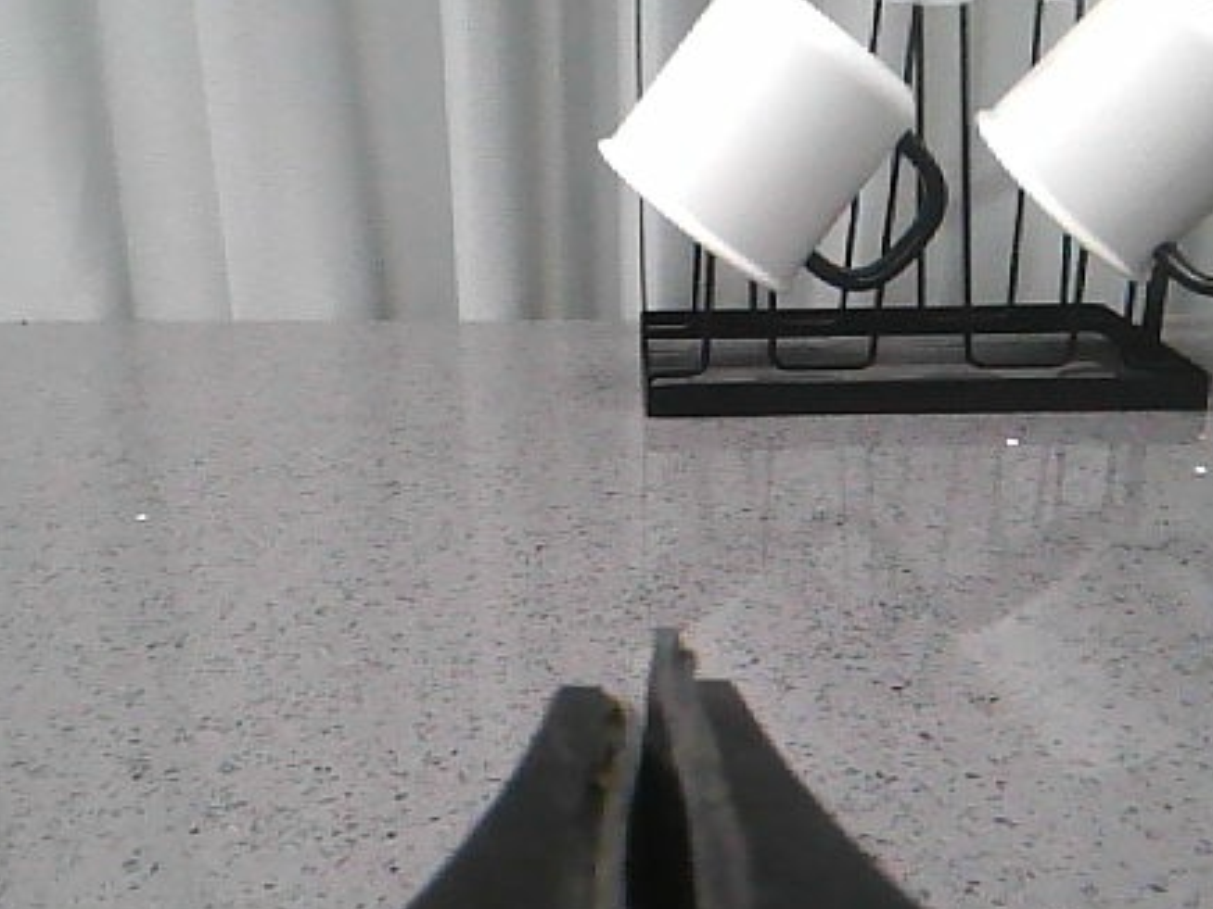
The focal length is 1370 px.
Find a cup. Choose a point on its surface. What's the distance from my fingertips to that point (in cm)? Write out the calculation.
Where the fingertips would meet: pixel (631, 859), depth ≈ 11.6 cm
Cup: pixel (774, 115), depth ≈ 48.4 cm
Forward = object depth − fingertip depth = 48.4 − 11.6 = 36.8 cm
Right of the fingertips ≈ 4.9 cm
Down from the fingertips ≈ -15.8 cm
Distance = √(forward² + right² + down²) = √(36.8² + 4.9² + (-15.8)²) = 40.3 cm
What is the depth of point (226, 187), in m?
0.694
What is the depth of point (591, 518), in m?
0.452
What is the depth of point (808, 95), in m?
0.481
